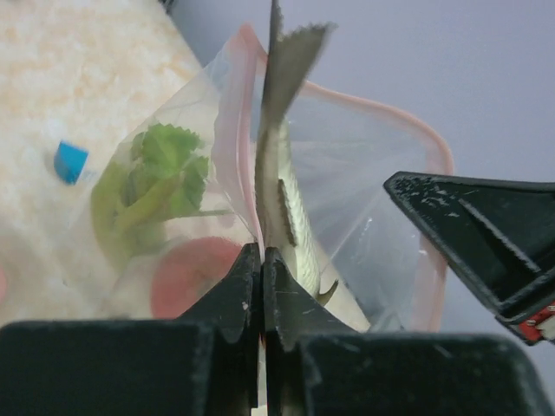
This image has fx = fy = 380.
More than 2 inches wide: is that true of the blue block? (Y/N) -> N
